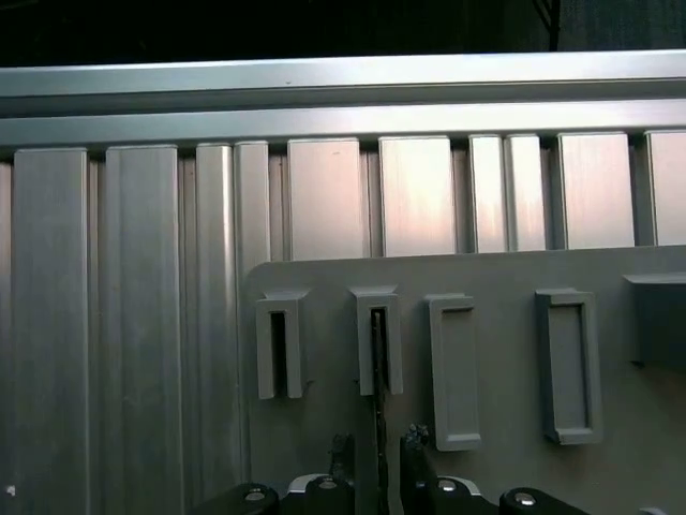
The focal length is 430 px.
Estimate the camera's range to the dark strip seen at x=377, y=370. In cm, please. Answer in JSON. -> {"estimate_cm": 15.3}
Tell me the distance between the camera and the point at x=656, y=270. In cm, please. Answer in JSON. -> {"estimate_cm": 18.0}
For this image, determine the depth of the ribbed aluminium table seen at x=139, y=321. In cm, please. Answer in JSON. -> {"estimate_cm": 17.8}
is the point at x=409, y=45 further away than 190 centimetres from cam
Answer in JSON. -> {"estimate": false}
